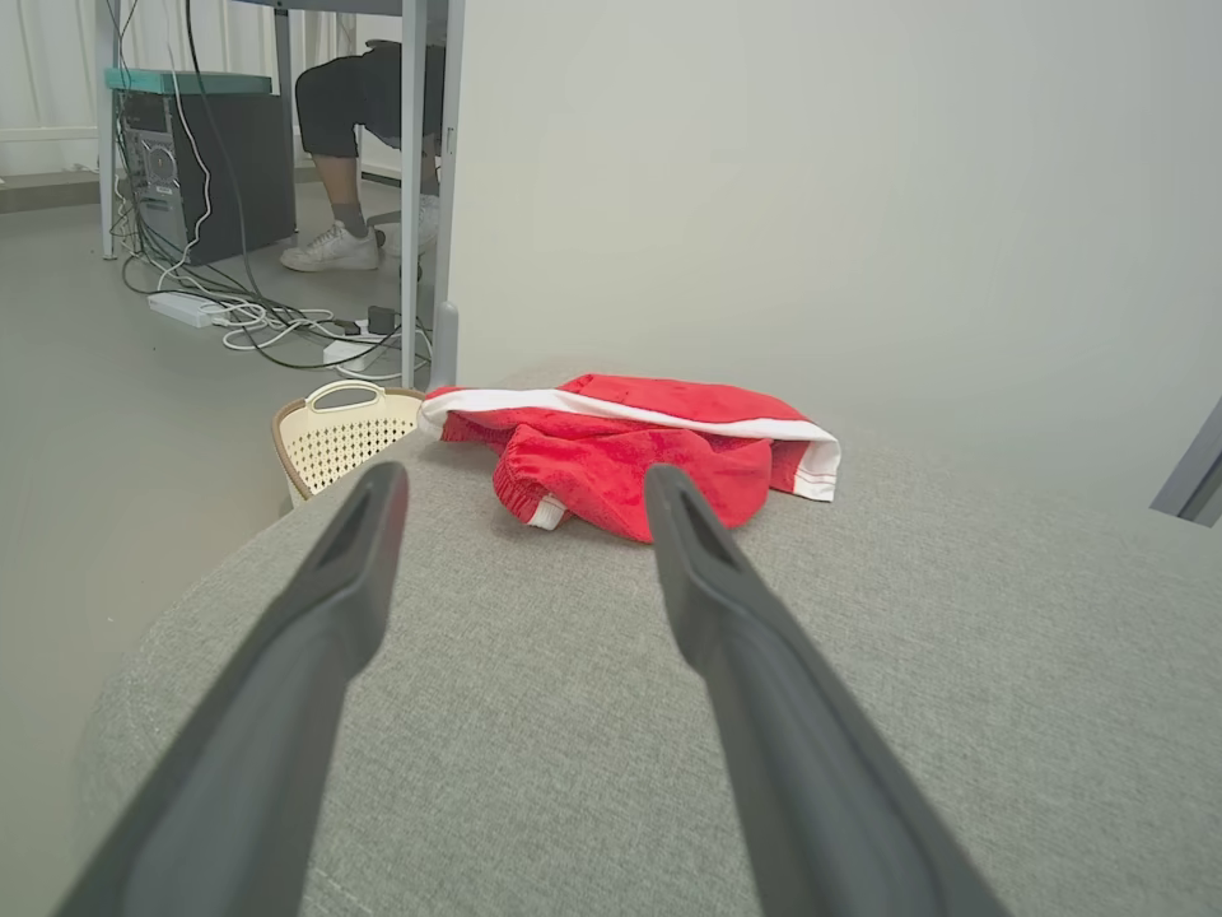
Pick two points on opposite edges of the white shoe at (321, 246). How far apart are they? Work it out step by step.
Real size ≈ 27.1 cm
Opposite edges: (289, 248), (375, 244)
Apparent size = √((375 - 289)² + (248 - 244)²) = 86 px
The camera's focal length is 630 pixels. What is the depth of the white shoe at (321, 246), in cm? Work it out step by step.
Depth = focal length · real size / apparent size = 630 · 27.1 / 86 = 198.5 cm
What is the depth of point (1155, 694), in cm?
26.5
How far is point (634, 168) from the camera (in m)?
0.815
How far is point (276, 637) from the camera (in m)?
0.070
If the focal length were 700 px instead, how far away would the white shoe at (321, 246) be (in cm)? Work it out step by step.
Depth = focal length · real size / apparent size = 700 · 27.1 / 86 = 220.6 cm
